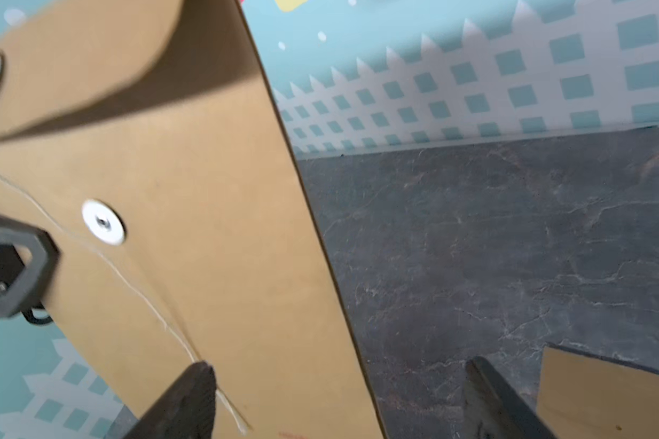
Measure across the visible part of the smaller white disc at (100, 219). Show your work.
Real size: about 2.7 cm
Endpoints: (84, 203), (122, 241)
Size in the image = sqrt((122 - 84)^2 + (241 - 203)^2) = 54 px
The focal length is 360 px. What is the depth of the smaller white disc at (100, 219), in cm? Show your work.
Distance from the camera = focal length * real size / size in the image = 360 * 2.7 / 54 = 18.0 cm
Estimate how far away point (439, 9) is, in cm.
43.4
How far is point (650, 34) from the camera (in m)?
0.345
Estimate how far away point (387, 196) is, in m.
0.566
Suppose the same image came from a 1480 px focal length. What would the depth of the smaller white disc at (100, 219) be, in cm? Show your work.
Distance from the camera = focal length * real size / size in the image = 1480 * 2.7 / 54 = 74.0 cm
